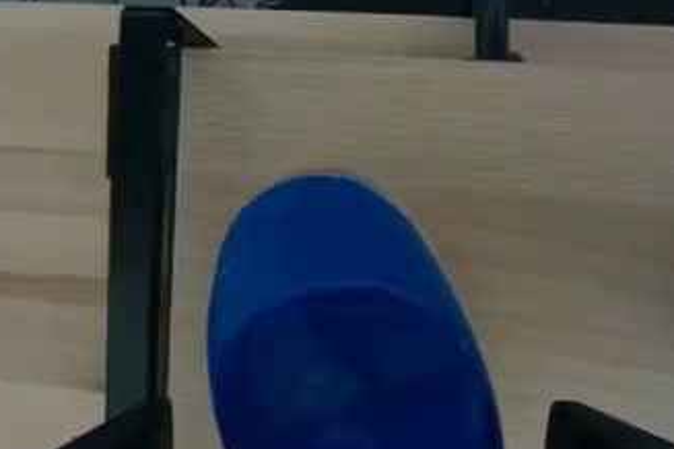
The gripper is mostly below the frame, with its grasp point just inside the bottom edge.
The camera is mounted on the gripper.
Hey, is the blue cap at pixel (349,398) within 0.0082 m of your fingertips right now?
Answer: no
